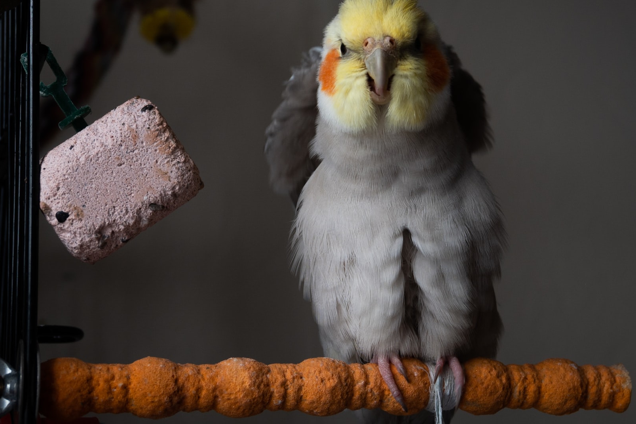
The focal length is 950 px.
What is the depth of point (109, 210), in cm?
30.4
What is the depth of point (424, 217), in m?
0.373
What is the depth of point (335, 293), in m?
0.387
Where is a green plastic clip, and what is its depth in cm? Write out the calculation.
Location: (59, 92)
Edges: (27, 52), (82, 128)
Size in pixels = √((82 − 27)² + (128 − 52)²) = 94 px
Actual size ≈ 3.1 cm
Depth = focal length × actual size / size in pixels = 950 × 3.1 / 94 = 31.3 cm
